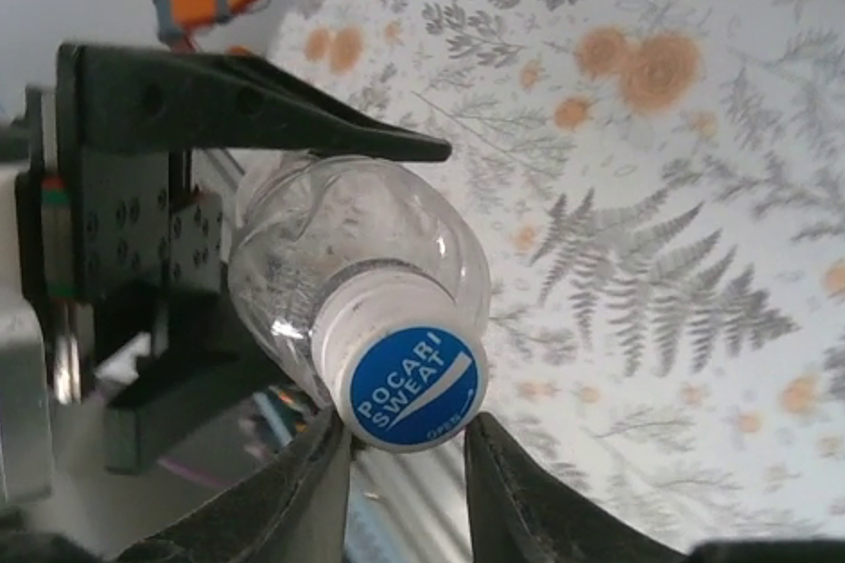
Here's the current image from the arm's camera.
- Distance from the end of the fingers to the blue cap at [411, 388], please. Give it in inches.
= 1.0
